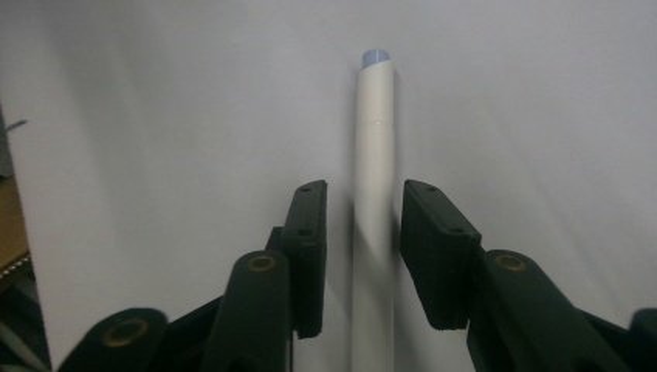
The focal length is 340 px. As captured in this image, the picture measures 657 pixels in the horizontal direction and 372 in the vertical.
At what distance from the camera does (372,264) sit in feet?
0.35

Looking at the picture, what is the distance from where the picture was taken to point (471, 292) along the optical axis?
0.230 ft

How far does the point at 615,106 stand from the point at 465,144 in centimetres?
5.7

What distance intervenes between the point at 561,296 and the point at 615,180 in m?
0.09

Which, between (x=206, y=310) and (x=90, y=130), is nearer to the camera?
(x=206, y=310)

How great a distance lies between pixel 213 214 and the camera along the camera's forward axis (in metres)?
0.12

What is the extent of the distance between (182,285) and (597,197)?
0.477 feet

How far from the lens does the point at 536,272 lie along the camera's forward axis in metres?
0.06

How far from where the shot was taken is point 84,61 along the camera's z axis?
0.455ft

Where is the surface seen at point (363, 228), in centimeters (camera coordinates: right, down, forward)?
(1.1, 1.4, 10.9)

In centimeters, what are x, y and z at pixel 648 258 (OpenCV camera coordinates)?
(10.4, 2.4, 10.9)

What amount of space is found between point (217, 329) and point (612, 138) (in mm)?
142

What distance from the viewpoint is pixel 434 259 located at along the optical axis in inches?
2.84

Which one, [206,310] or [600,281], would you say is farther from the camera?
[600,281]

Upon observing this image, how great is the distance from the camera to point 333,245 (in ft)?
0.38

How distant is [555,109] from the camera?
0.402ft

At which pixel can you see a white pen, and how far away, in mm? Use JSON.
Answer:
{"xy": [374, 210], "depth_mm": 110}

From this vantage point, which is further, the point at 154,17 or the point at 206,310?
the point at 154,17
